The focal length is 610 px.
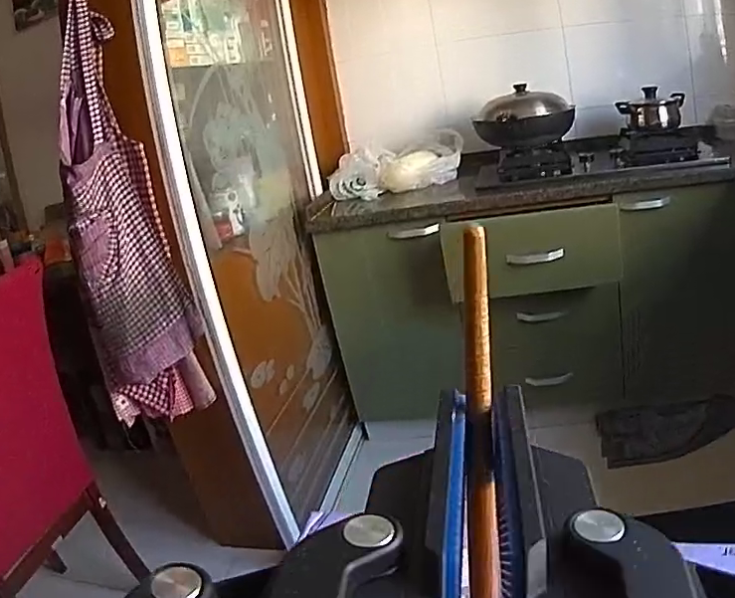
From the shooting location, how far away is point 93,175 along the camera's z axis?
3.915ft

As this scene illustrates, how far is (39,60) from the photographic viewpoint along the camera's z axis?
8.117 feet

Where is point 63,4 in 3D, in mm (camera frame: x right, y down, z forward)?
(-752, -668, 1205)

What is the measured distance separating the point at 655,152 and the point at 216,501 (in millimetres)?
1644

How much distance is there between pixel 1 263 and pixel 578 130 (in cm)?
212.1

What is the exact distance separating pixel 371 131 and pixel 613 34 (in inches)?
37.48

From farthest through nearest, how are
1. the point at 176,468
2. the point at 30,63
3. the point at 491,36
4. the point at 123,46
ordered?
the point at 30,63, the point at 176,468, the point at 491,36, the point at 123,46

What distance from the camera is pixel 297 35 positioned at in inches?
74.08

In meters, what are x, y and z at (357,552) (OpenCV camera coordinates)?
(-0.002, 0.035, 0.079)

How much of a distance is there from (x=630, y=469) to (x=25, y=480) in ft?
5.215

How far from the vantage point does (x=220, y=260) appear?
1.361m

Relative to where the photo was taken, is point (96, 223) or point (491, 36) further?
point (491, 36)

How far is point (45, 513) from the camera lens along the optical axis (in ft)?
4.018

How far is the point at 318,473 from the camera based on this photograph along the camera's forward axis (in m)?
1.741

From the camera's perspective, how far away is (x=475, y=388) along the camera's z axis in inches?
4.74

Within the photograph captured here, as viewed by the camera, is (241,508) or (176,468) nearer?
(241,508)

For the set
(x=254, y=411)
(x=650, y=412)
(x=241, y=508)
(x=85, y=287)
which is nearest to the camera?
(x=85, y=287)

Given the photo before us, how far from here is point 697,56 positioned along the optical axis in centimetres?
183.5

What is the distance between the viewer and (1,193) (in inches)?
110.22

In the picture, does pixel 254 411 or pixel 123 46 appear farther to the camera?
pixel 254 411

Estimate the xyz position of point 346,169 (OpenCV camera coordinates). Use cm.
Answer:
(-7.3, -41.8, 196.9)

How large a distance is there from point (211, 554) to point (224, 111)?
123.8 centimetres

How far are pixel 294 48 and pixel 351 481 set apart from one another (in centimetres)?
138.6
